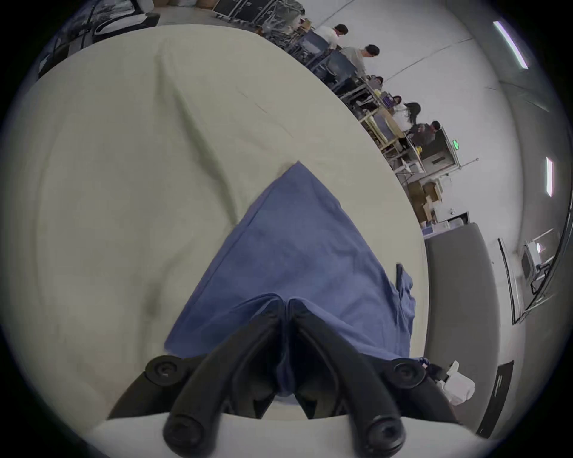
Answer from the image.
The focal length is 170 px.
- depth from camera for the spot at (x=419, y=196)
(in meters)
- 4.282 m
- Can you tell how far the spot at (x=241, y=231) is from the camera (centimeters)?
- 19.1 cm
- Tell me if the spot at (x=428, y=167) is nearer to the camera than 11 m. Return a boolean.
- true
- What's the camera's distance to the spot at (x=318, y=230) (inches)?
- 10.6 in
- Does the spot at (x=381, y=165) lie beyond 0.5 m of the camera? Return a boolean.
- true
